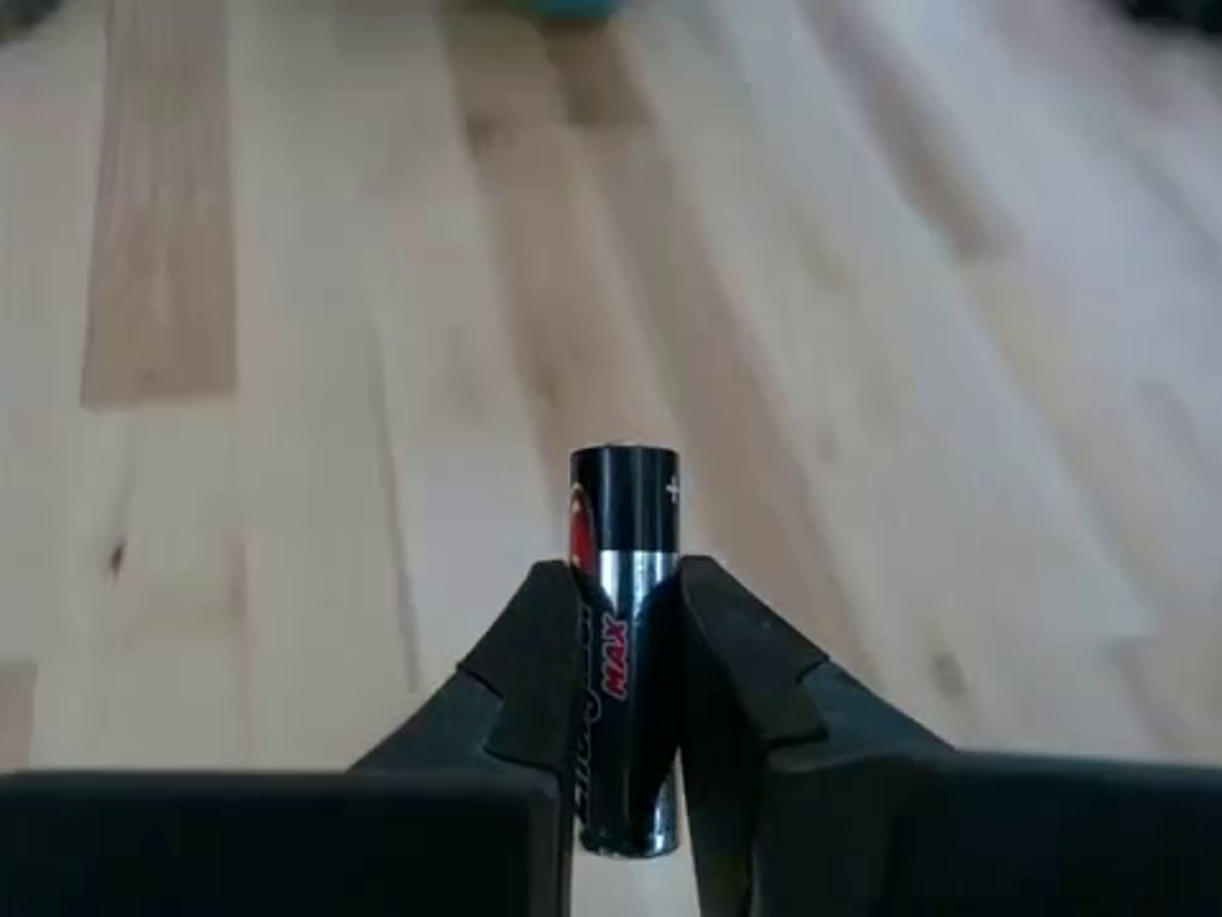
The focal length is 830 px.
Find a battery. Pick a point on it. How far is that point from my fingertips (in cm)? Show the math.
Where the fingertips would meet: pixel (598, 604), depth ≈ 10.9 cm
Battery: pixel (622, 475), depth ≈ 9.8 cm
Ahead = object depth − fingertip depth = 9.8 − 10.9 = -1.1 cm
Right of the fingertips ≈ 0.2 cm
Down from the fingertips ≈ -1.7 cm
Straight-line distance = √(ahead² + right² + down²) = √((-1.1)² + 0.2² + (-1.7)²) = 2.0 cm
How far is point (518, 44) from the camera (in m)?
0.358
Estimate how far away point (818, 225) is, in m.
0.318
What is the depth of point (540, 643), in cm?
8.1
